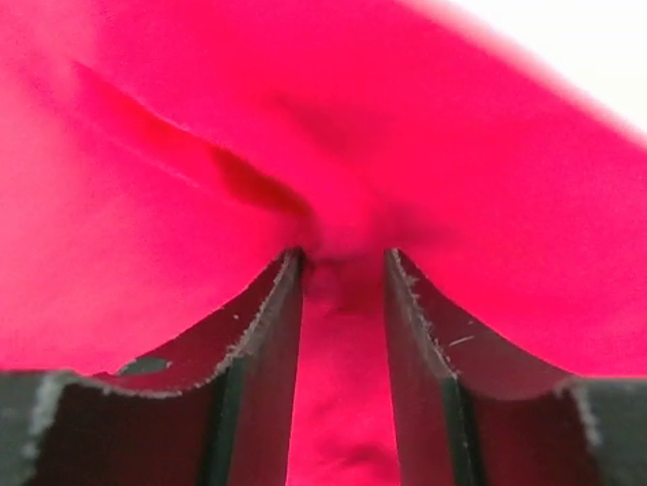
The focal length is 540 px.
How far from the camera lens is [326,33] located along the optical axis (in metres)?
0.165

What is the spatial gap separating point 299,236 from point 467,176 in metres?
0.059

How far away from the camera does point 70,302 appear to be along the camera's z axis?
187 mm

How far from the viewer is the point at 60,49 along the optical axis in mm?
171

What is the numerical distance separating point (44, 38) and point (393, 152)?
0.119 m

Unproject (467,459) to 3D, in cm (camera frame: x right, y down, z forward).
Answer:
(1.8, 2.7, 6.4)

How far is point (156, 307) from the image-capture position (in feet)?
0.615

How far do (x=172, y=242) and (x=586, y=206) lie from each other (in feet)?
0.462

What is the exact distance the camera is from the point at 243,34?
0.165m

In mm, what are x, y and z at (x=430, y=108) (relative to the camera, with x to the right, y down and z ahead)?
(35, -44, 170)

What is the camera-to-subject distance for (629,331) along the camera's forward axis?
7.04 inches

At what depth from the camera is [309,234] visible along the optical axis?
17.5 cm

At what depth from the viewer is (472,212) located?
17.5 cm

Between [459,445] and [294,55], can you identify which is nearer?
[459,445]

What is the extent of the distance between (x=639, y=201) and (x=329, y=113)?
10.8 centimetres

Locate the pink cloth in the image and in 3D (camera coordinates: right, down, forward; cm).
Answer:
[101, 119], at (-7.3, -4.1, 17.5)
